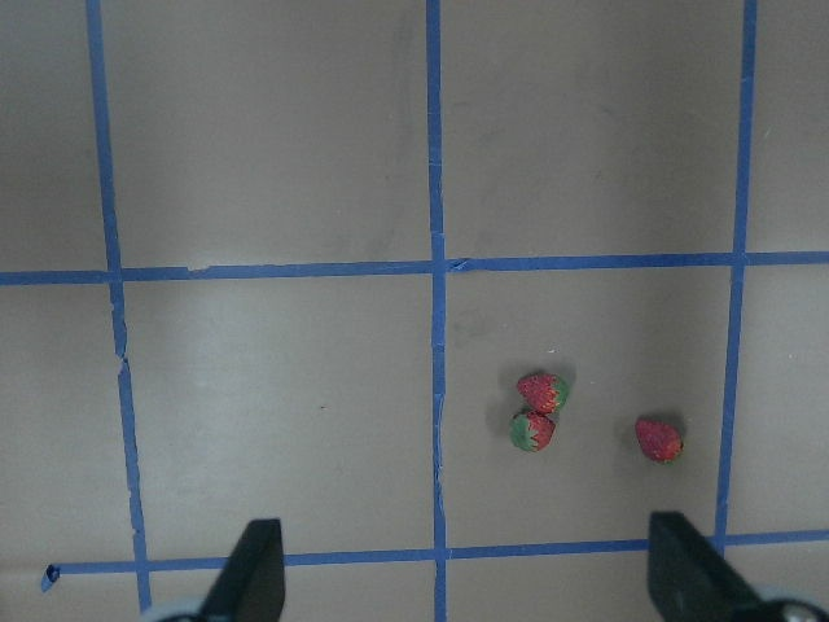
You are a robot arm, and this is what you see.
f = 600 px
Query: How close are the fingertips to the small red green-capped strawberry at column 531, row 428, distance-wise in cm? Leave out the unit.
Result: 30.7
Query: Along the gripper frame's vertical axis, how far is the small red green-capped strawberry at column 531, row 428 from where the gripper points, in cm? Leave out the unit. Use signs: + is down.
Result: 6.0
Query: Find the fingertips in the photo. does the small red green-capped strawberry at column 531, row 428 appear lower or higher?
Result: higher
